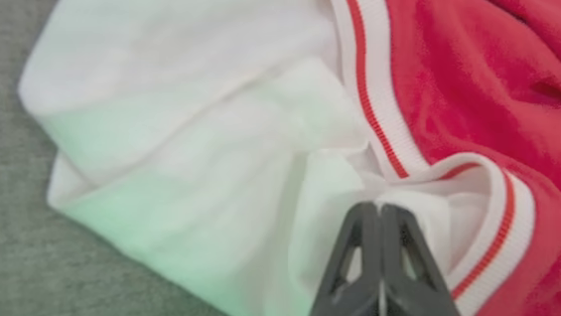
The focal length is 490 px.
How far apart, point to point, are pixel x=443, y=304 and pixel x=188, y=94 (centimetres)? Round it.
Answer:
~7 centimetres
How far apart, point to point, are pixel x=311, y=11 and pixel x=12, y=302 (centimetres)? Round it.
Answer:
~9 centimetres
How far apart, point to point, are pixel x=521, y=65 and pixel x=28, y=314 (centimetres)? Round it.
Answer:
~16 centimetres
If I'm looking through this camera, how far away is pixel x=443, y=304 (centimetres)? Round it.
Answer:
~7 centimetres
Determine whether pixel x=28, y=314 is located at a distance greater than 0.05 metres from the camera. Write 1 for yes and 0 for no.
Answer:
1
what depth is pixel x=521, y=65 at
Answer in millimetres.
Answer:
~166 millimetres
